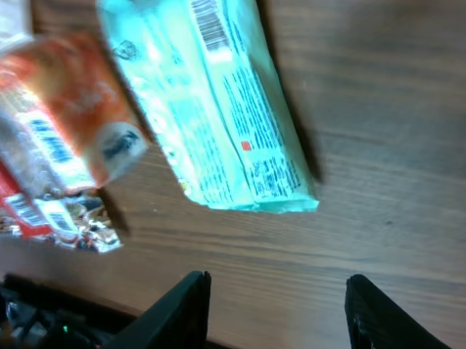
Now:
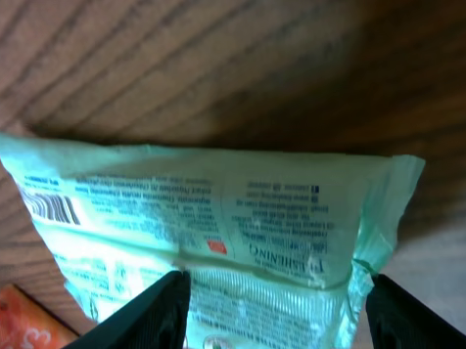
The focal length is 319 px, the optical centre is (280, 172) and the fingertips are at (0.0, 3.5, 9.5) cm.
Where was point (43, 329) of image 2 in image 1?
[109, 88]
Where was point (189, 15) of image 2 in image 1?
out of view
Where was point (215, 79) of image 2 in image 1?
out of view
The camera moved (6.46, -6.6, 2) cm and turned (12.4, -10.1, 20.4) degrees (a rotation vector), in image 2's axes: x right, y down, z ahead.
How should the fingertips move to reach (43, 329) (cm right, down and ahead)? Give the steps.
Match in image 1: (109, 88)
Lens distortion: small
With the camera's turn undone = (109, 88) rotated by (-12.4, 10.1, -20.4) degrees = (172, 210)
Parallax in x = 172 - 43 = 129 px
Pixels from centre = 172 - 280 = -108 px
Depth = (focal length * move right - pixels from centre * move ahead) / parallax = (319 * 6.46 - (-108) * 2) / 129 = (2060.74 - (-216)) / 129 = 2276.74 / 129 = 17.6 cm
Right of the camera: about -13.2 cm
Down from the camera: about 8.8 cm
Offset = (right, down, depth) - fingertips = (-13.2, 8.8, 17.6) - (0.0, 3.5, 9.5) = (-13.2, 5.3, 8.1) cm
Between the fingers? no
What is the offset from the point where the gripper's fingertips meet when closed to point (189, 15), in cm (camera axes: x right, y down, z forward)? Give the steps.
Match in image 1: out of view, so can't triangulate
Estimated depth: about 8.0 cm
Right of the camera = (x - centre x) * depth / focal length = (189 - 280) * 8.0 / 319 = -2.3 cm
Down from the camera = (y - centre y) * depth / focal length = (15 - 172) * 8.0 / 319 = -3.9 cm
Offset = (right, down, depth) - fingertips = (-2.3, -3.9, 8.0) - (0.0, 3.5, 9.5) = (-2.3, -7.4, -1.5) cm
Between the fingers? no
